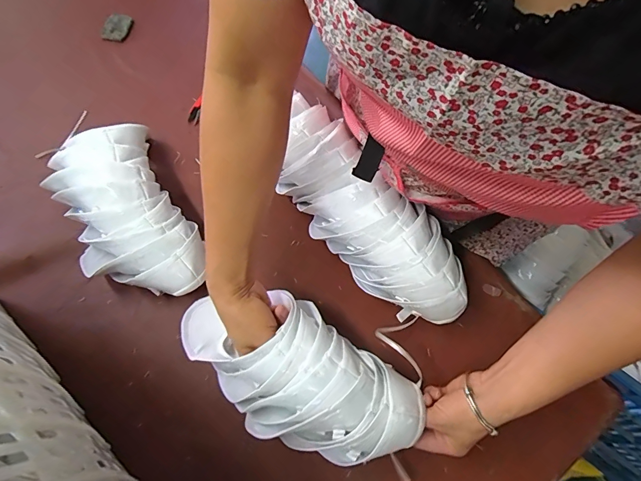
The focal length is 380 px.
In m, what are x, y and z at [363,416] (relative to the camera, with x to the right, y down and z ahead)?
(0.046, 0.189, 0.408)

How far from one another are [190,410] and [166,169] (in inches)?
14.92

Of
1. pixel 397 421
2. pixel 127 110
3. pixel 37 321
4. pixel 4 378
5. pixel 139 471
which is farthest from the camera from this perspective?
pixel 127 110

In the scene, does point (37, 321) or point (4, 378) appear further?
point (37, 321)

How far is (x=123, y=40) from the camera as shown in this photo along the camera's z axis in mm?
764

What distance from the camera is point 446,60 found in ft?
0.599

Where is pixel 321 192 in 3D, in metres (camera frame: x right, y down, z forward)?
(0.002, -0.066, 0.516)

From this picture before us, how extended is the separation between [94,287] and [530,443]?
2.095 ft

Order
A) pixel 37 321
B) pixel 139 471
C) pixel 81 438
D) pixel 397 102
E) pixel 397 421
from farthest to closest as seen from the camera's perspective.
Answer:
pixel 37 321 → pixel 139 471 → pixel 397 421 → pixel 81 438 → pixel 397 102

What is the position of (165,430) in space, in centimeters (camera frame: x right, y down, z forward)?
(-20.0, 24.5, 49.1)

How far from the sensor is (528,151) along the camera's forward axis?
8.29 inches

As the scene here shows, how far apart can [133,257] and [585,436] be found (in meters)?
0.631

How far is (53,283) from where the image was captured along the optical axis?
55.4 cm

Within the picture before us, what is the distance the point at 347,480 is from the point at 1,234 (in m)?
0.600

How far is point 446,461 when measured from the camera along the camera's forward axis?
48.0 centimetres

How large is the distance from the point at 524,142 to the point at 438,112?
49mm

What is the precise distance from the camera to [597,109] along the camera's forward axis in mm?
171

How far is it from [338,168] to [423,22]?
1.077 ft

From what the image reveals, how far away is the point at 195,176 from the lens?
0.638 m

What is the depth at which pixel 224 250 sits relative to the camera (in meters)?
0.392

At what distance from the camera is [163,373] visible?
51.6cm

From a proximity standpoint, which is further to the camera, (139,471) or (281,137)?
(139,471)

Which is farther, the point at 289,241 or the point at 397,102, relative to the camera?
the point at 289,241
